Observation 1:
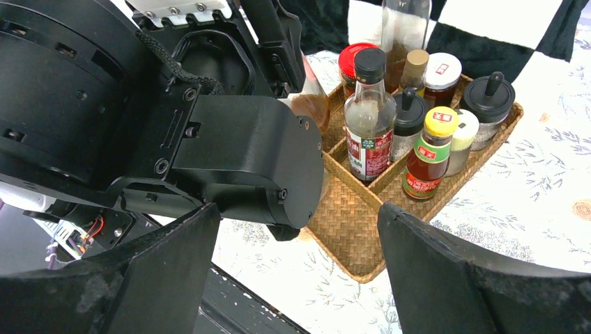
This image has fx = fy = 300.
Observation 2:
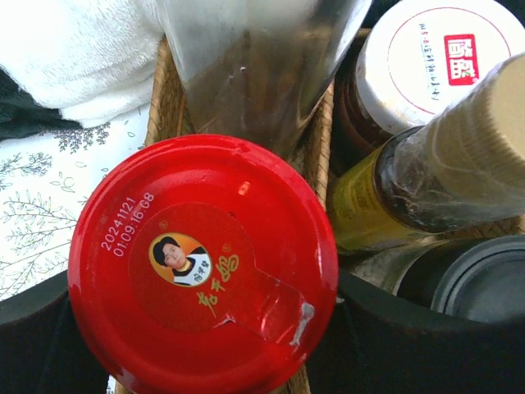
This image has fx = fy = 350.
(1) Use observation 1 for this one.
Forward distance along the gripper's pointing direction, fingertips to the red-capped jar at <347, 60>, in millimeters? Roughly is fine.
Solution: 324 millimeters
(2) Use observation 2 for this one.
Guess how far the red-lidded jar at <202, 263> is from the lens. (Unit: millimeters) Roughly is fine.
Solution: 85 millimeters
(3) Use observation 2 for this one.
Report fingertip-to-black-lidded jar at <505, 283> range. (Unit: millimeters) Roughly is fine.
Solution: 99 millimeters
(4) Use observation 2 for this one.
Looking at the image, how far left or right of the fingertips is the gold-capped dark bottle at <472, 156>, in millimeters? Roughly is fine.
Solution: 58 millimeters right
